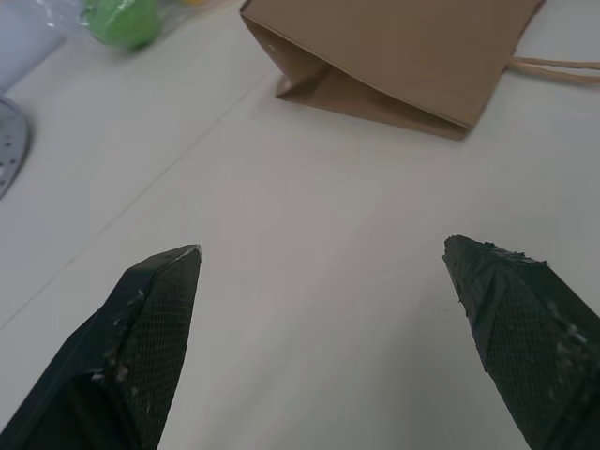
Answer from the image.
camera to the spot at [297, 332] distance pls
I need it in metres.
0.170 metres, roughly.
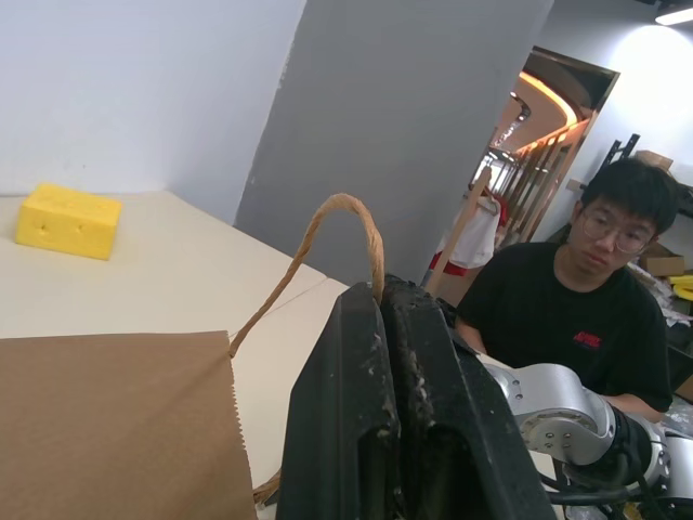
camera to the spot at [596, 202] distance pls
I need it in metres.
0.839 metres, roughly.
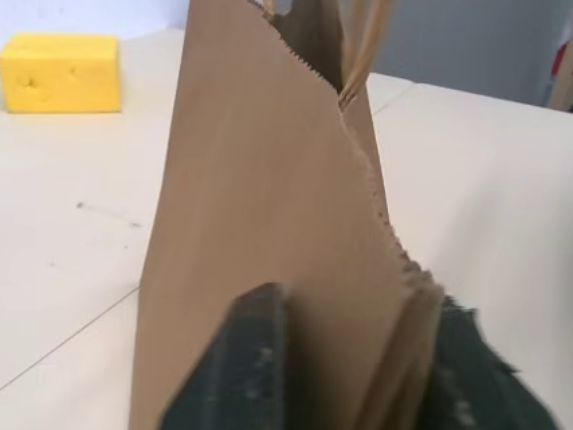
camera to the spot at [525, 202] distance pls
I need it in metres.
0.403 metres, roughly.
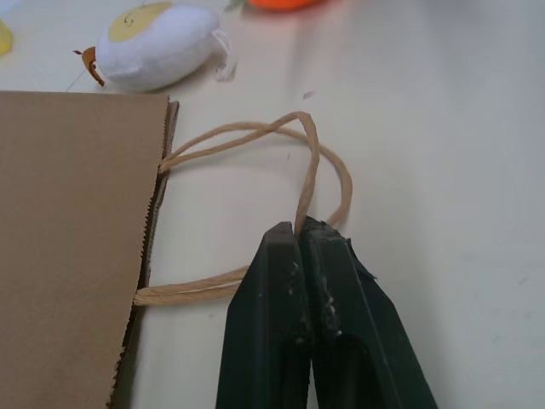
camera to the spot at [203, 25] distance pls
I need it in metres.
0.208 metres, roughly.
